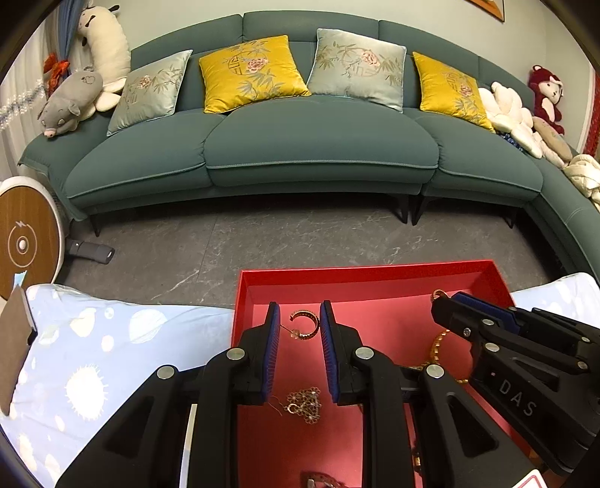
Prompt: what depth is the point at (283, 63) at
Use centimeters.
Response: 72.1 centimeters

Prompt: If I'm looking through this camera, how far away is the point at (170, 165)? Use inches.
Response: 22.2 inches

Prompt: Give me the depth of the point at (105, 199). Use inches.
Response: 23.4 inches

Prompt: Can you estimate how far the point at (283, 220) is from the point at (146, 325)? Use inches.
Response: 28.4 inches

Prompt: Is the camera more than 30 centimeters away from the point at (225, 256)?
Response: yes

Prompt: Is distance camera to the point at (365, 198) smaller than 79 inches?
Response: yes

